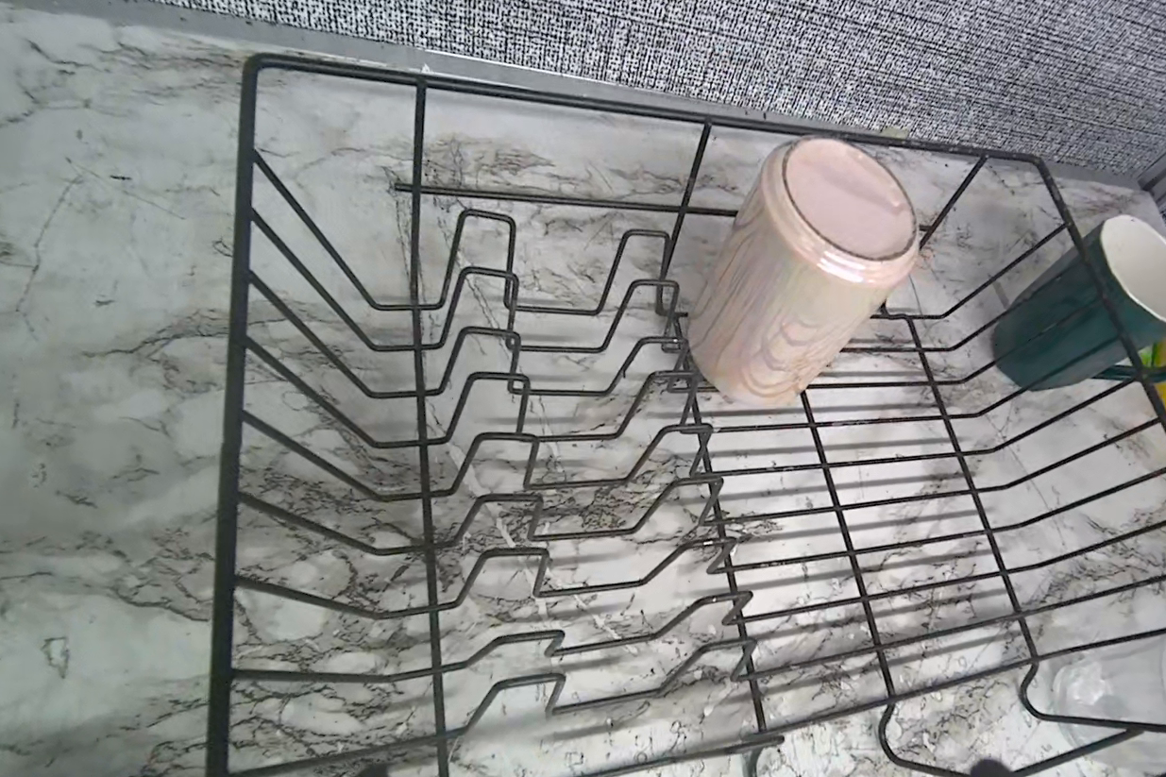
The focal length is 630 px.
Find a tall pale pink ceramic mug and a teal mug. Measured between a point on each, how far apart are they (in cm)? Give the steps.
Tall pale pink ceramic mug: at (820, 249), depth ≈ 27.7 cm
Teal mug: at (1054, 332), depth ≈ 43.9 cm
Offset across the image ≈ 20.1 cm
Depth offset = 43.9 - 27.7 = 16.2 cm
Total distance = sqrt(offset across the image^2 + depth offset^2) = sqrt(20.1^2 + 16.2^2) = 25.8 cm
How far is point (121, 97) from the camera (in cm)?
34.8
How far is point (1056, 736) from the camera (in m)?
0.383
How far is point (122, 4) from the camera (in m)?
0.379
